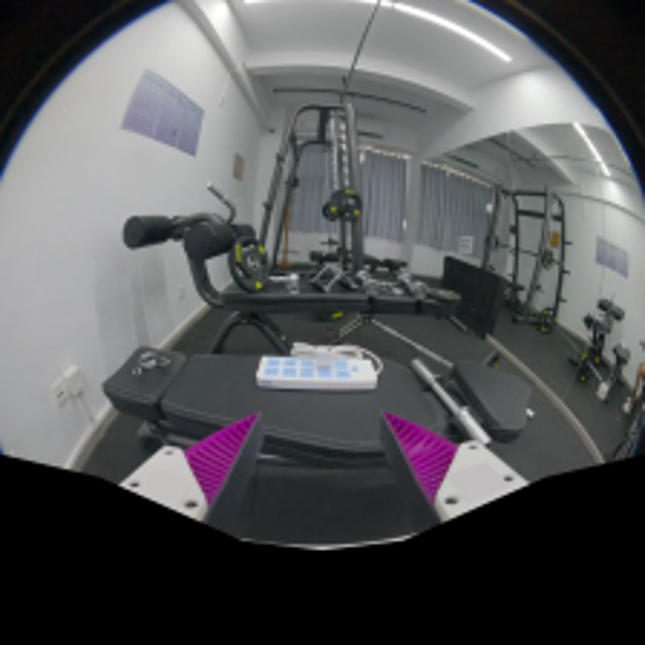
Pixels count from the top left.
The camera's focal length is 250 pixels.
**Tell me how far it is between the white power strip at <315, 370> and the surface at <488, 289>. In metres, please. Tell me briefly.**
It comes to 2.4 m.

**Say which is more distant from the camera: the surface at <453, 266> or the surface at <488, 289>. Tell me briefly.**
The surface at <453, 266>, by depth.

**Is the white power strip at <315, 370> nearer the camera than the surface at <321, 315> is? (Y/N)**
Y

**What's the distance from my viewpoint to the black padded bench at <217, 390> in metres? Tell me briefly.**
0.6 m, roughly.

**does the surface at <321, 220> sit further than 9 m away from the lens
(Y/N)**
N

